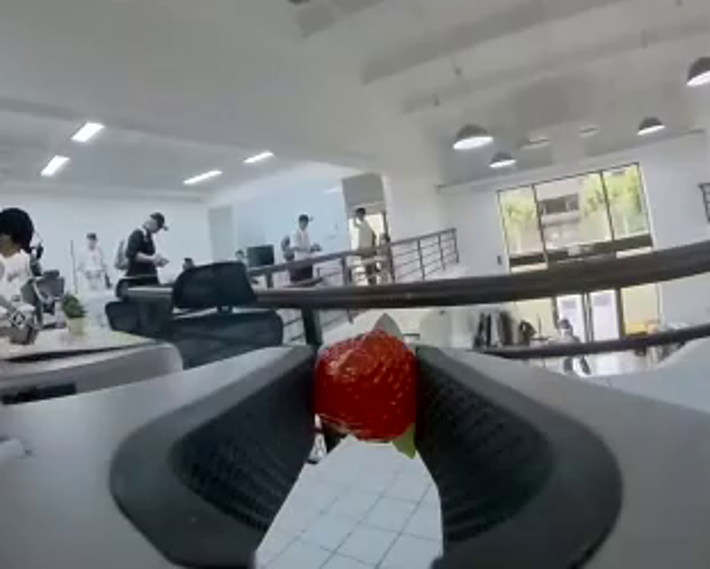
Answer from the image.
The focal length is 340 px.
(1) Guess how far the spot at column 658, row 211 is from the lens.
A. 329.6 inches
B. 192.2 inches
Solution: B
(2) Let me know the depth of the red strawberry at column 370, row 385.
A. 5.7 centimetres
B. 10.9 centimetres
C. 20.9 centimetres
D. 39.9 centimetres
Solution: B
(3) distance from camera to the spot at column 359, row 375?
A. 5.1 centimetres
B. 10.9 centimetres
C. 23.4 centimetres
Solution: B
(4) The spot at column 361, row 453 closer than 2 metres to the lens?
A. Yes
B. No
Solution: A
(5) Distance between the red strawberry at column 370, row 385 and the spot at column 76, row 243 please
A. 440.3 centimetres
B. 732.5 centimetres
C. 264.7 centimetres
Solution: B
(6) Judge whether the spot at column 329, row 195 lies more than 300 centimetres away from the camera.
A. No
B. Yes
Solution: B
